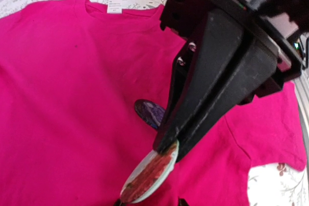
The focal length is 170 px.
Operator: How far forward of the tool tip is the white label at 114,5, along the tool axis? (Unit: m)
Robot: 0.276 metres.
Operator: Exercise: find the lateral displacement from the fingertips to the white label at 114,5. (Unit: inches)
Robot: 2.7 inches to the left.
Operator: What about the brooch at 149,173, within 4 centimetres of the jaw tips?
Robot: Yes.
